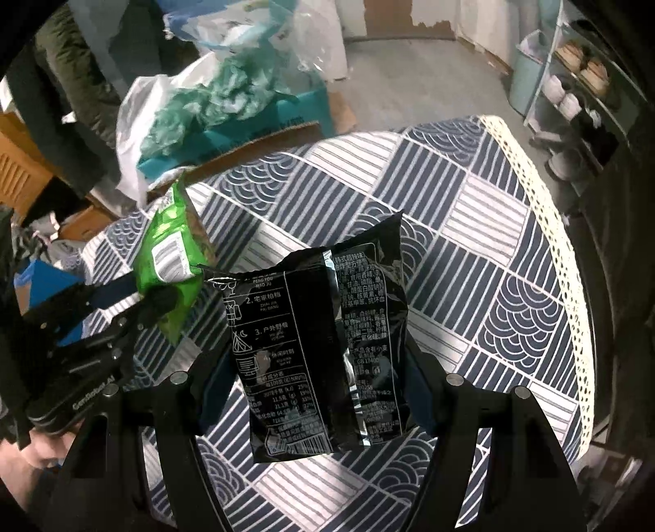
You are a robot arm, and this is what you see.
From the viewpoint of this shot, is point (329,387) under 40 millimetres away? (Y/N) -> N
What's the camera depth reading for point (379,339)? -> 94 millimetres
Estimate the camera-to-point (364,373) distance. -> 94 millimetres
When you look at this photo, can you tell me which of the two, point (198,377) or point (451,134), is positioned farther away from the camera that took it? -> point (451,134)
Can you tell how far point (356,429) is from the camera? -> 93 millimetres
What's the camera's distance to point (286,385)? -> 92 millimetres
